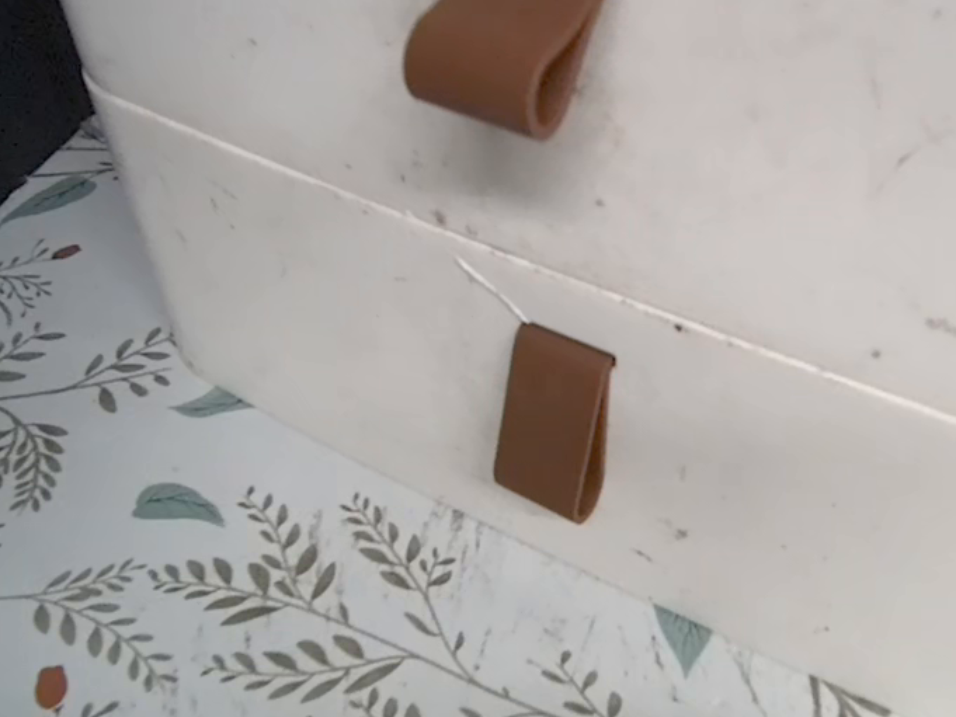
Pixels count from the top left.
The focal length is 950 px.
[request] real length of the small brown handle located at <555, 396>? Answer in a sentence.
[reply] The overall length of the small brown handle located at <555, 396> works out to 1.4 in.
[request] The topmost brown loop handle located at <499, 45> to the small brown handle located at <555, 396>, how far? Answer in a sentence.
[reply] The distance of the topmost brown loop handle located at <499, 45> from the small brown handle located at <555, 396> is about 2.9 in.
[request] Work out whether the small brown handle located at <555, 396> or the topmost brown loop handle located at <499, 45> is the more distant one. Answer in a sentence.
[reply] Out of the small brown handle located at <555, 396> and the topmost brown loop handle located at <499, 45>, the one further from the camera is the small brown handle.
